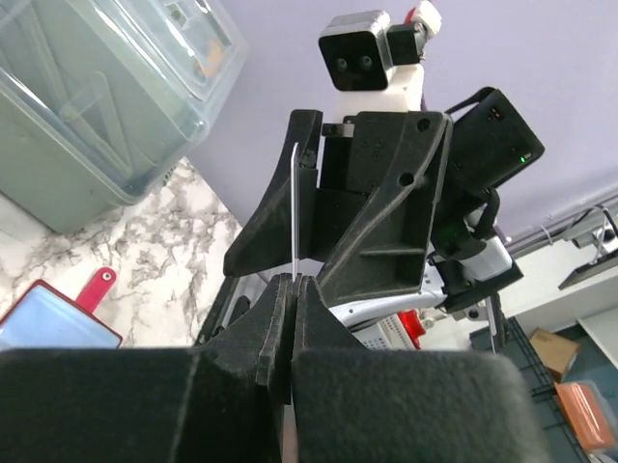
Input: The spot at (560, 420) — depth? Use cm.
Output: 207.3
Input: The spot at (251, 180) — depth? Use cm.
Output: 77.8
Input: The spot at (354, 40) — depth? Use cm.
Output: 22.6
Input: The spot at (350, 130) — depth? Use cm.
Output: 24.7
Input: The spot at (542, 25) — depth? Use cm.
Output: 60.4
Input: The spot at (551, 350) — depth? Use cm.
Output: 261.3
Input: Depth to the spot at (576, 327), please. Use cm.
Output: 273.2
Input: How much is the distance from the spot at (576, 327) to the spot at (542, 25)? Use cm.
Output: 282.6
